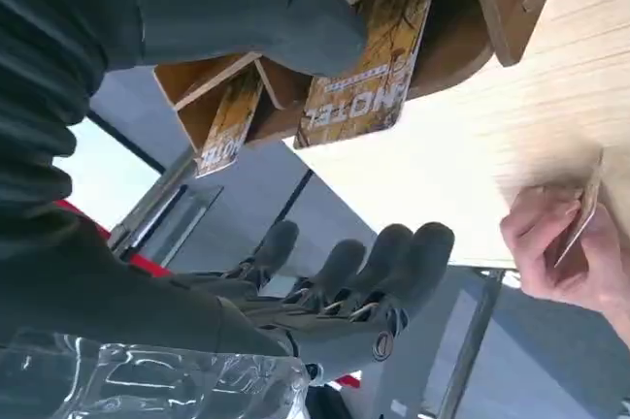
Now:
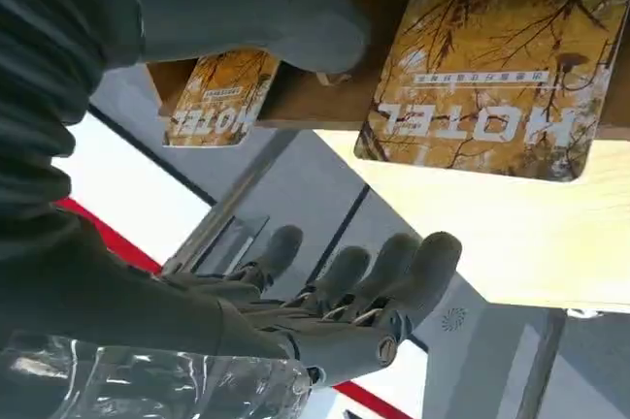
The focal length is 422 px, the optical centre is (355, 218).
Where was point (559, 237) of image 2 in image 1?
[450, 203]
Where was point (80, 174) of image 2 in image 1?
hidden
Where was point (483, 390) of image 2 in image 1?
[417, 350]
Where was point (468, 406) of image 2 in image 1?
[402, 365]
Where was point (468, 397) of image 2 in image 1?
[403, 356]
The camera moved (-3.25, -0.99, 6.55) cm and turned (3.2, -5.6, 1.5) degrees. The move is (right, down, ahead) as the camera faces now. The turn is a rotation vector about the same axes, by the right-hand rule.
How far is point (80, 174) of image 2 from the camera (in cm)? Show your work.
Same point in image 1: hidden, so can't triangulate
Depth by eye ~ 236.4 cm
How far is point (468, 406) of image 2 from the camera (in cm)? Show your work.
Same point in image 1: (402, 365)
Lens distortion: small
Without the rotation = (402, 365) rotated by (-3.2, 5.6, -1.5) degrees = (450, 393)
Disparity in x = 450 - 468 = -18 px
Pixels from centre = 450 - 355 = 95 px
Depth = (focal length * move right - pixels from centre * move ahead) / disparity = (422 * (-3.25) - 95 * 6.55) / (-18) = (-1371.5 - 622.25) / (-18) = -1993.75 / (-18) = 110.8 cm
